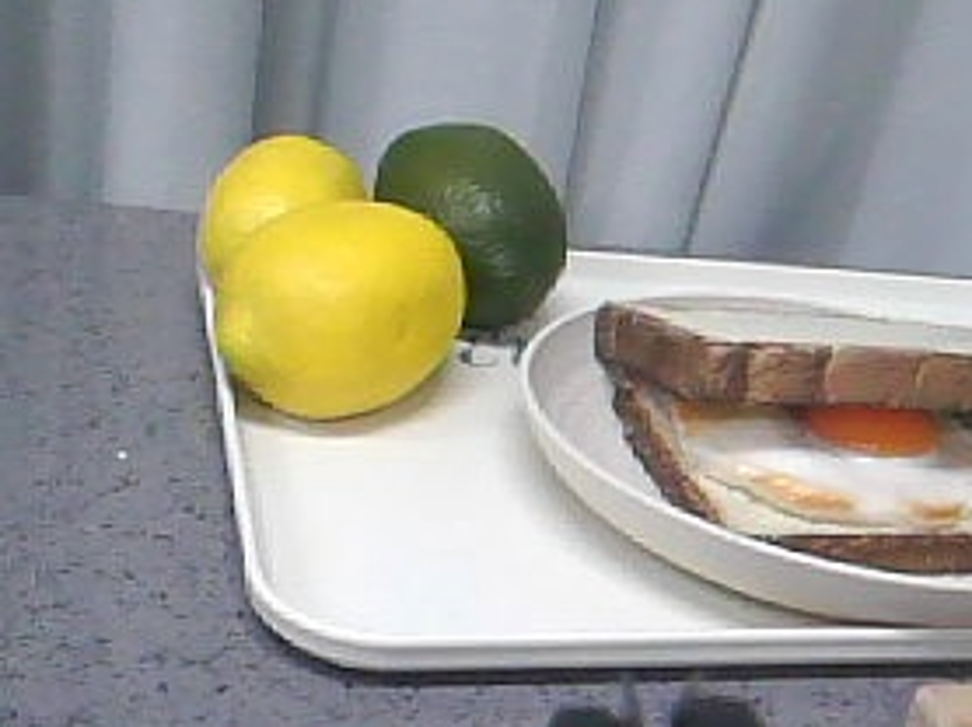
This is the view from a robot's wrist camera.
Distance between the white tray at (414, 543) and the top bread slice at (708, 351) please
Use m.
0.097
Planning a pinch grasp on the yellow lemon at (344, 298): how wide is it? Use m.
0.075
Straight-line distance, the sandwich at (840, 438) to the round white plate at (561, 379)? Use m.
0.100
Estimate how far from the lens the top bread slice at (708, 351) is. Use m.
0.479
